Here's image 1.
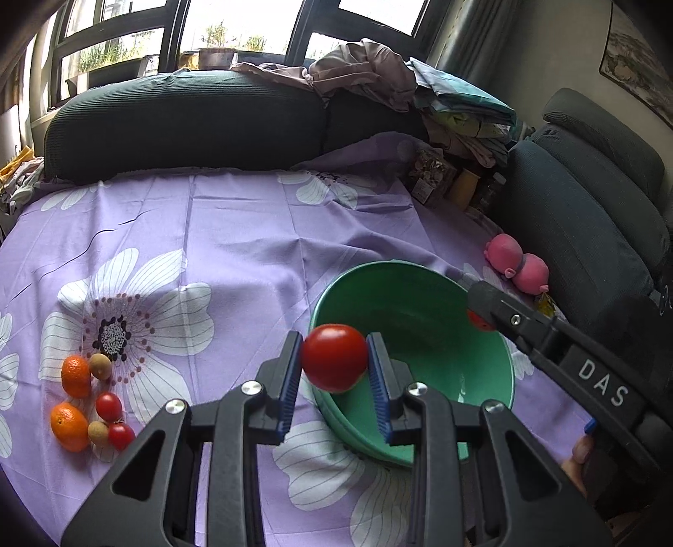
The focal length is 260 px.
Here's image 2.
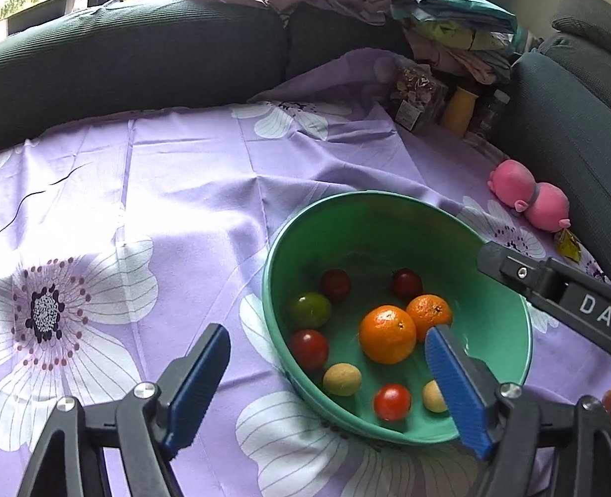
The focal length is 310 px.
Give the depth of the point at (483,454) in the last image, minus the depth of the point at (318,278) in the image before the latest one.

-27.5cm

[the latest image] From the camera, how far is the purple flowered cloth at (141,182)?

32.7cm

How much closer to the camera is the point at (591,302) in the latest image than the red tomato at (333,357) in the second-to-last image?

4.7cm

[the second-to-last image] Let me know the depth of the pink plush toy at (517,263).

46.6cm

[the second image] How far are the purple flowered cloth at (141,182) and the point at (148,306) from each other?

17.9cm

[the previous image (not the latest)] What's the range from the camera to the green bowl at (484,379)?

22.8cm

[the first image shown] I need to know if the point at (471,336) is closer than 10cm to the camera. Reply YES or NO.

NO

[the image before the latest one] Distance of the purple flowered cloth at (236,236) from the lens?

34.3cm

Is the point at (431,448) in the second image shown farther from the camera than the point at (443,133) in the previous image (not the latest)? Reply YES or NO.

NO

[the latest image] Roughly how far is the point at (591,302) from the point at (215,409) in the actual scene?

20.8cm

